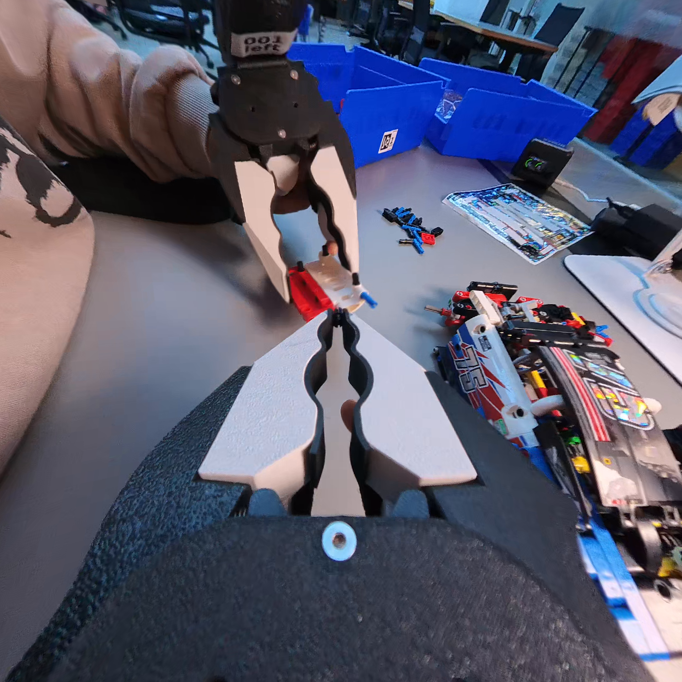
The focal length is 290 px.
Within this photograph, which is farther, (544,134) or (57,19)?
(544,134)

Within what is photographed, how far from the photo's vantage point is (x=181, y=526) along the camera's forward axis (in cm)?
5.5

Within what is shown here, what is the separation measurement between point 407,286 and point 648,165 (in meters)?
5.135

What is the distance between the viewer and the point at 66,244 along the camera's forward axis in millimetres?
214

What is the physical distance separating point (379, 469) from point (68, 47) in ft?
1.394

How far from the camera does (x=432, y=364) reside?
0.781 feet

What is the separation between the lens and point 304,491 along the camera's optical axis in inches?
6.49

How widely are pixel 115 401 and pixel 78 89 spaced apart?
0.298 meters

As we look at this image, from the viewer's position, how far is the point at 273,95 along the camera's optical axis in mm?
197

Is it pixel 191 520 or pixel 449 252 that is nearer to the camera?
pixel 191 520

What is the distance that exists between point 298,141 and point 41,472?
255 millimetres

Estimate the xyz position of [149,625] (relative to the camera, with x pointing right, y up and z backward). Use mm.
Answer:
(-27, -40, -41)

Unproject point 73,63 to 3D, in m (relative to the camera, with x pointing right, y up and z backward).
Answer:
(-0.237, 0.246, -0.254)

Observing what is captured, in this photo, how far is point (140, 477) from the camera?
6.3 centimetres

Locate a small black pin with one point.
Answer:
(337,320)

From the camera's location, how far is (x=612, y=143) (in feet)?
11.857

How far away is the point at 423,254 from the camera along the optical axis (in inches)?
13.22

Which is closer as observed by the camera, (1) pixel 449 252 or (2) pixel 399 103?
(1) pixel 449 252
